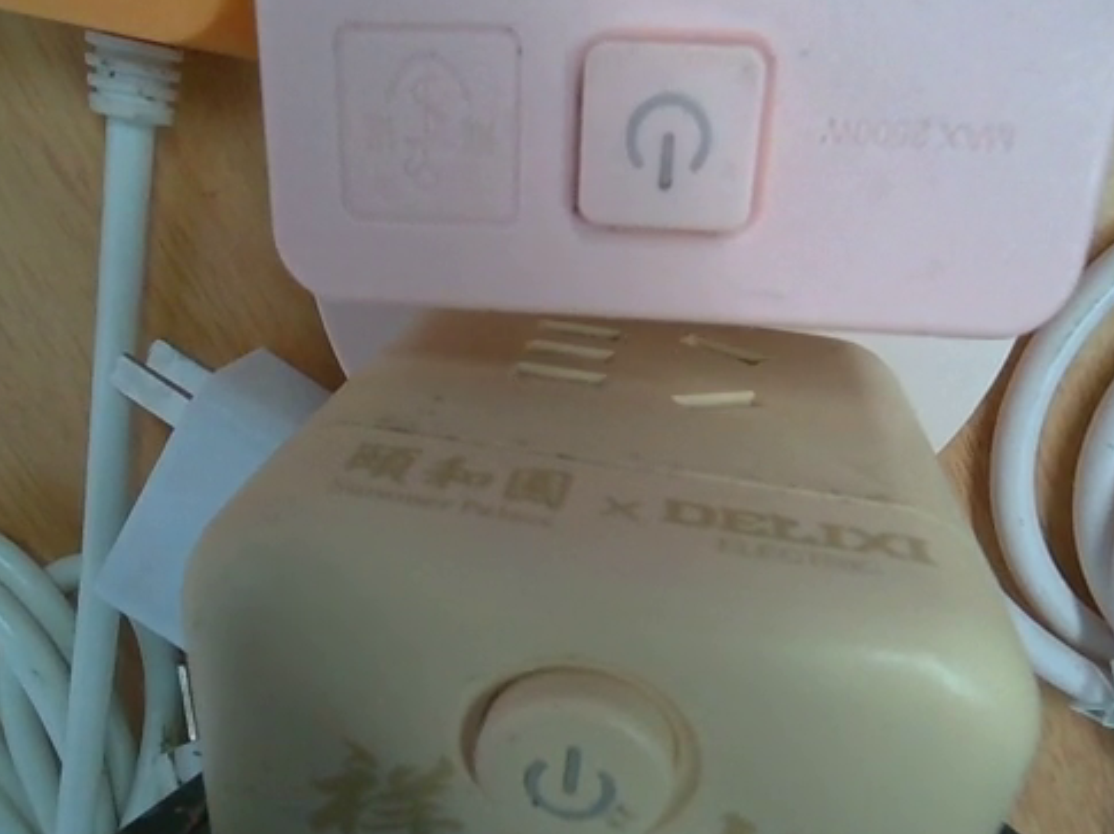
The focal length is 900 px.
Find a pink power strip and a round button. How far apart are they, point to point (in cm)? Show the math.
Pink power strip: at (807, 132), depth ≈ 6.0 cm
Round button: at (577, 745), depth ≈ 5.6 cm
Offset in the image plane ≈ 4.3 cm
Depth offset = 6.0 - 5.6 = 0.4 cm
Distance = sqrt(offset in the image plane^2 + depth offset^2) = sqrt(4.3^2 + 0.4^2) = 4.3 cm
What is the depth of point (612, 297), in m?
0.066
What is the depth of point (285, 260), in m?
0.067
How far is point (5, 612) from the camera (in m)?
0.168
